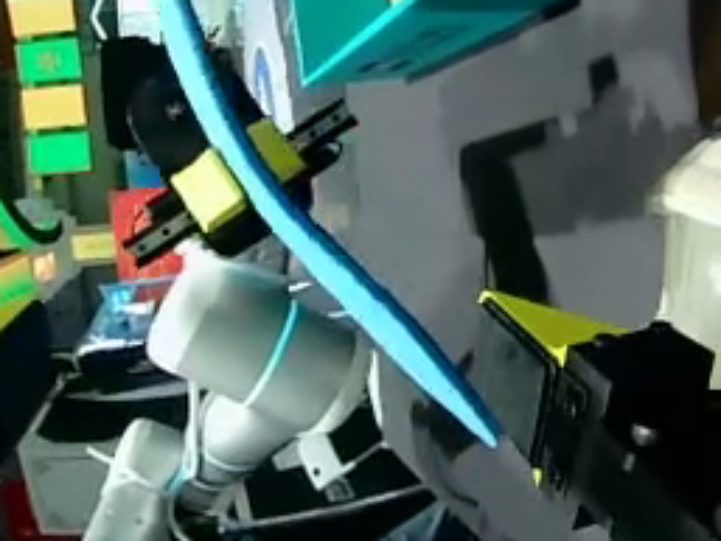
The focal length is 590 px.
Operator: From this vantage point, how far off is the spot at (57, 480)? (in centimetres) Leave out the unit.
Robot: 473.7
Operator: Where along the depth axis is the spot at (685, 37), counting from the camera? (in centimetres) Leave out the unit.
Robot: 32.0
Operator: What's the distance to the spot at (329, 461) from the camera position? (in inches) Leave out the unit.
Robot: 86.7
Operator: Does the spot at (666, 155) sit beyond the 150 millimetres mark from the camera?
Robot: yes
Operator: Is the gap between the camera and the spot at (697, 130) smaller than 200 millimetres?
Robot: no
